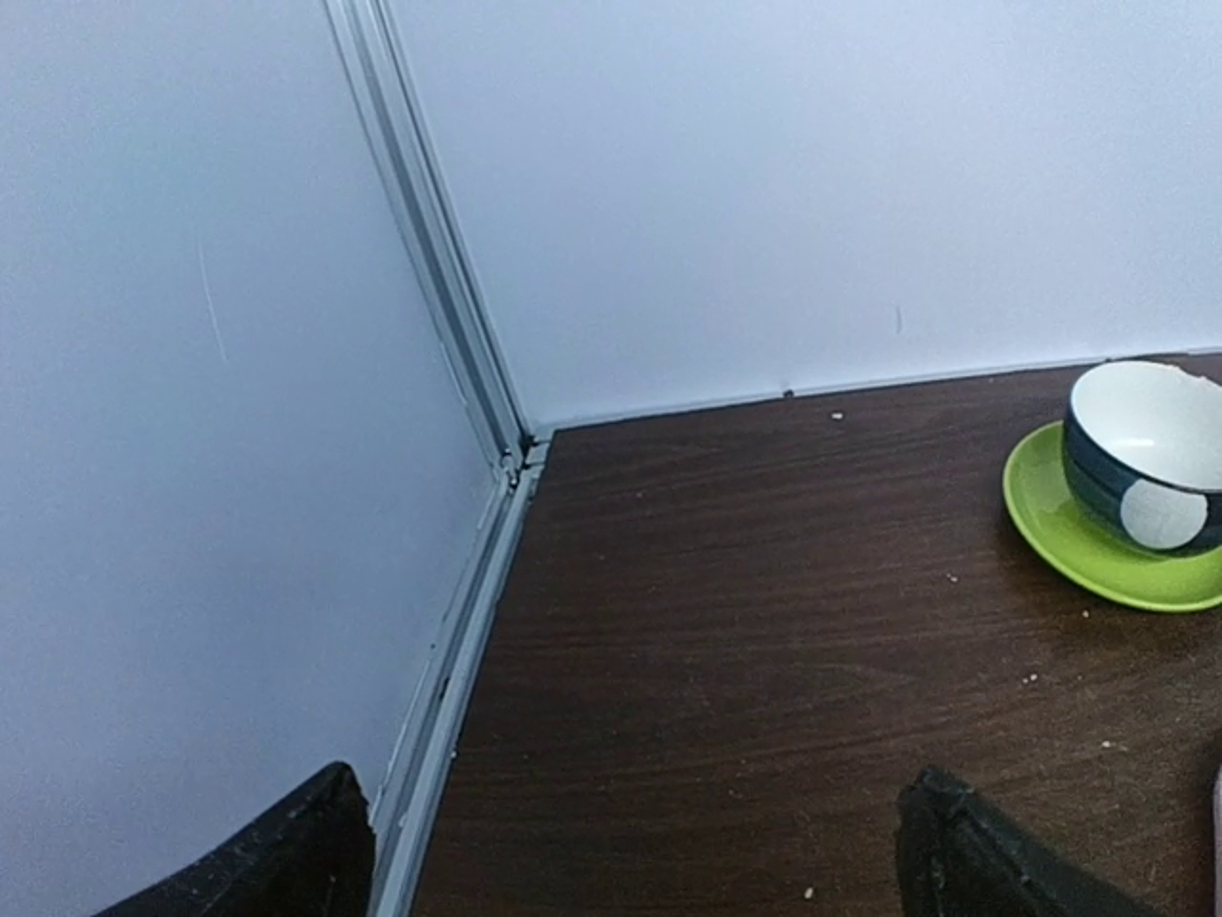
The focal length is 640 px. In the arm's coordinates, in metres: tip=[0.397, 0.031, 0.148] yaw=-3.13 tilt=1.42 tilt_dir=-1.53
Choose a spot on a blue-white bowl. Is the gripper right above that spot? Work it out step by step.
Blue-white bowl: at (1142, 421)
Spot straight below the gripper: below the image
Gap right in the image ~ 0.262 m
Gap up in the image ~ 0.194 m
Image right, in the arm's axes = (cos(yaw), sin(yaw)) = (cos(-3.13), sin(-3.13)) = (-1.000, -0.012)
Image up, in the arm's axes = (-sin(yaw), cos(yaw)) = (0.012, -1.000)
Move = gap right * image right + gap up * image up = 0.262 * (-1.000, -0.012) + 0.194 * (0.012, -1.000) = (-0.260, -0.197) m
Goal = tip + move = (0.397, 0.031) + (-0.260, -0.197) = (0.137, -0.166) m
Distance to move = sqrt((-0.260)**2 + (-0.197)**2) = 0.326 m
Lined up (within 0.02 m)? 0.326 >= 0.02, so no
